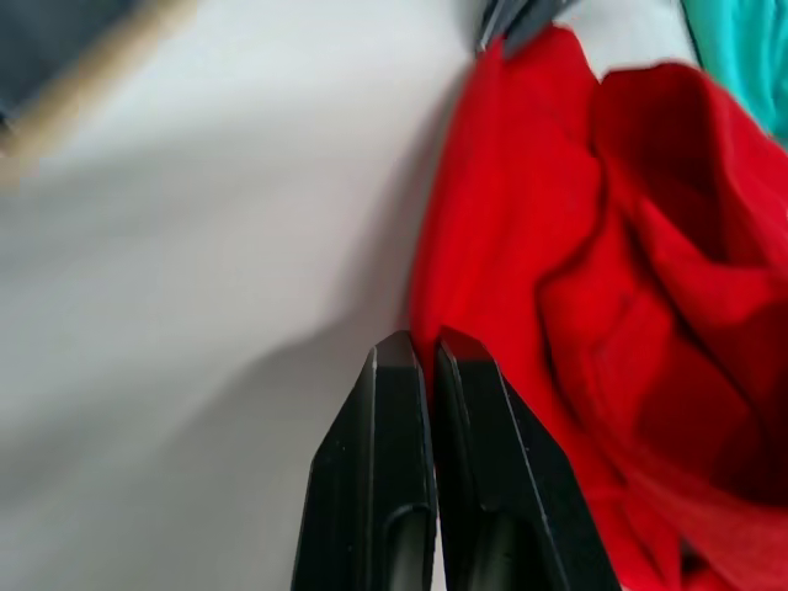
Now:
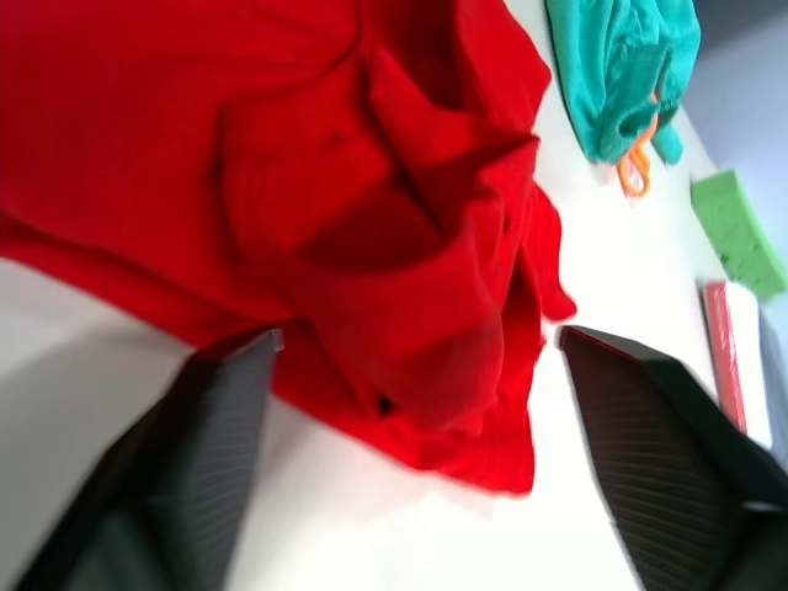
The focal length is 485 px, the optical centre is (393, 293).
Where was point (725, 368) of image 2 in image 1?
out of view
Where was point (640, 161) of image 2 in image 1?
out of view
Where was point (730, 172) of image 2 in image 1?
out of view
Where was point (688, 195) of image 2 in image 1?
out of view
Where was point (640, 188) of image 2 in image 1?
out of view
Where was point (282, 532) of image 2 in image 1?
out of view
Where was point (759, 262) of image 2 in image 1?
out of view
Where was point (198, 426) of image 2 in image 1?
on the gripper
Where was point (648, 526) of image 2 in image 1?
on the gripper
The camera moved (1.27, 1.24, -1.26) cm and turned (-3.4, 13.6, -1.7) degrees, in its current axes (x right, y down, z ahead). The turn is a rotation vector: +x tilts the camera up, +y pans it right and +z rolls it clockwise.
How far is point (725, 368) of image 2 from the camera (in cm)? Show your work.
Match in image 1: out of view, so can't triangulate
Estimated depth ≈ 45.5 cm
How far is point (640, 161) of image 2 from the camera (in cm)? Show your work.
Match in image 1: out of view, so can't triangulate
Estimated depth ≈ 40.9 cm
